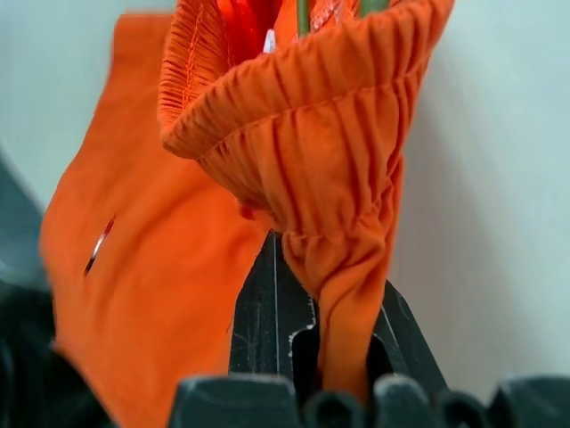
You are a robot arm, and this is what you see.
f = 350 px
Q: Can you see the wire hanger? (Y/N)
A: N.
